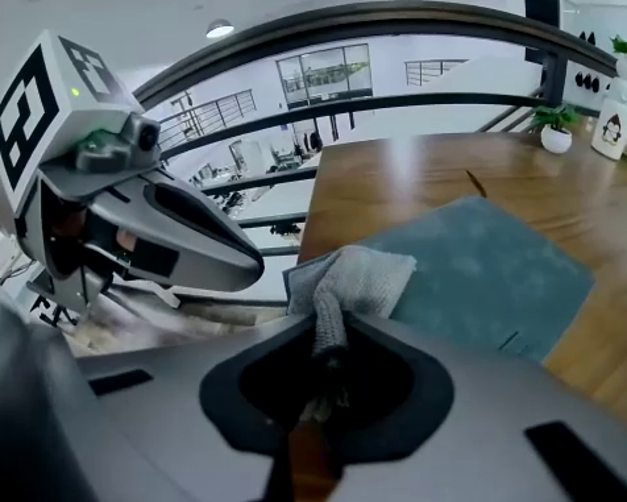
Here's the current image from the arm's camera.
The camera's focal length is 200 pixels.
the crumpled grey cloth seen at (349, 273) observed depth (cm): 12.4
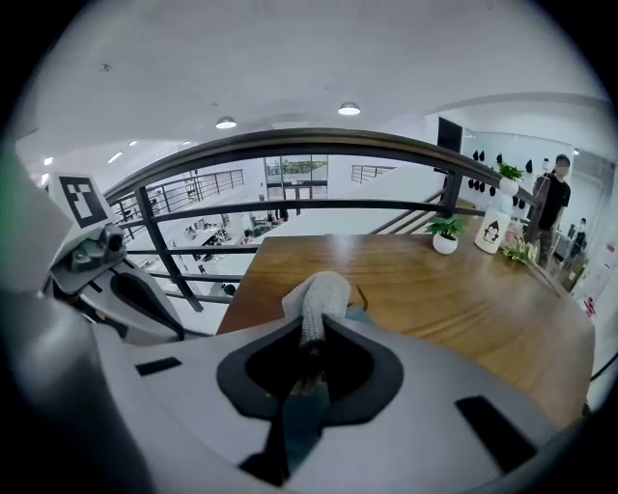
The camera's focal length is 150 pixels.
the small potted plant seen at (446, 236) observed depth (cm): 27.2
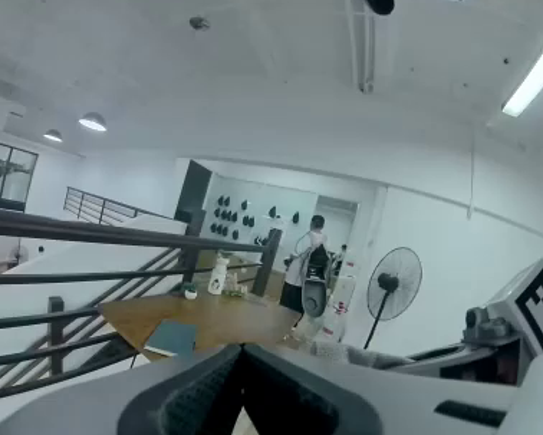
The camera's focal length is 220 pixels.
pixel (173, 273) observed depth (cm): 120.2
